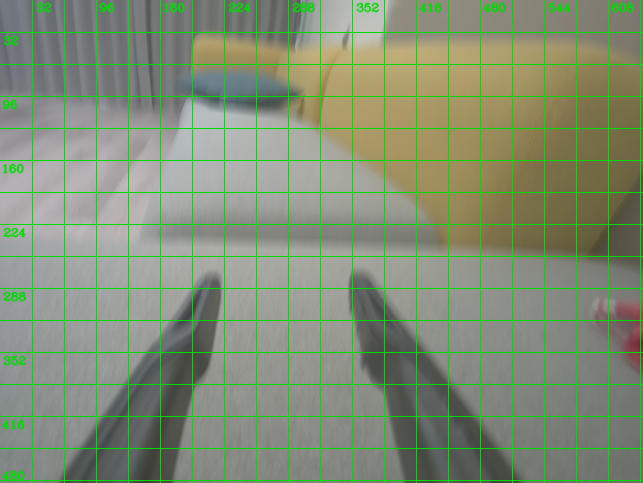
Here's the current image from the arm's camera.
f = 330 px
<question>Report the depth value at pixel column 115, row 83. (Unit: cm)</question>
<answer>Around 293.2 cm</answer>
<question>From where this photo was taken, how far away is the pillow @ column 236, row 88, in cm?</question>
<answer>Around 147.2 cm</answer>
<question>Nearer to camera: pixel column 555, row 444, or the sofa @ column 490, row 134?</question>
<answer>Pixel column 555, row 444</answer>
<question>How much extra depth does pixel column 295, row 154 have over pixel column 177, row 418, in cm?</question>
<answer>Around 73.0 cm</answer>
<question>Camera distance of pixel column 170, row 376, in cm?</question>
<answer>Around 6.7 cm</answer>
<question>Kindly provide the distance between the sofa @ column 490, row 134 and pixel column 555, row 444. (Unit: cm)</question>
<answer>Around 55.2 cm</answer>
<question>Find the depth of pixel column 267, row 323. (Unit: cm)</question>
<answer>Around 25.2 cm</answer>
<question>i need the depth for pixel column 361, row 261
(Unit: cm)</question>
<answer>Around 38.3 cm</answer>
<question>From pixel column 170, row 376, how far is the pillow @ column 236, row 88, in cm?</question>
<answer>Around 162.0 cm</answer>
